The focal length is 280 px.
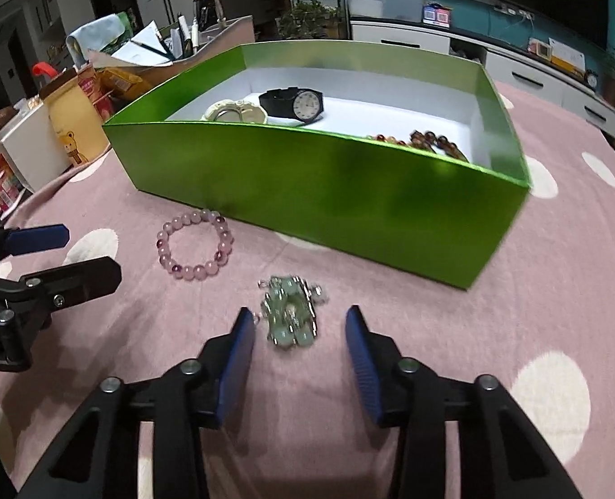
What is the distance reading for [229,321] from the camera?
13.6 centimetres

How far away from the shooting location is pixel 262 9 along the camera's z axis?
2475mm

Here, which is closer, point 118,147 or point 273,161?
point 273,161

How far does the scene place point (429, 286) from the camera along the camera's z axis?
0.137m

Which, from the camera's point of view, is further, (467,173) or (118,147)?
(118,147)

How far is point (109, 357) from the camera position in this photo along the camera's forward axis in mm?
124

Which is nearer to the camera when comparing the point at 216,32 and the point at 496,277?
the point at 496,277

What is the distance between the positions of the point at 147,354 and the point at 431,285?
0.159 metres

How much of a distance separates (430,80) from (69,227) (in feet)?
1.278

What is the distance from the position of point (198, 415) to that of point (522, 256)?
190mm

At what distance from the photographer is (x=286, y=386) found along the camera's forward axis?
11.4 cm

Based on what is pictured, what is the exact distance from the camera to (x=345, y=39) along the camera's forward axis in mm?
1460

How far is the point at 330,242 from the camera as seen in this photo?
0.152 meters

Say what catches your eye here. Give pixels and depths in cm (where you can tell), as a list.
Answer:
- cream watch (235, 111): 22.0 cm
- black watch (297, 105): 23.0 cm
- green box (326, 189): 12.2 cm
- pink bead bracelet (195, 242)

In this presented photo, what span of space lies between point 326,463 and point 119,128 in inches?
9.30

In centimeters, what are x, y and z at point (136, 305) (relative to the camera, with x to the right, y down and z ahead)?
(-10.5, 3.5, 14.5)

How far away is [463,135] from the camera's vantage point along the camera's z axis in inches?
8.72

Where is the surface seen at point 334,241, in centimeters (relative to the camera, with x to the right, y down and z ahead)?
(1.5, -0.5, 15.0)
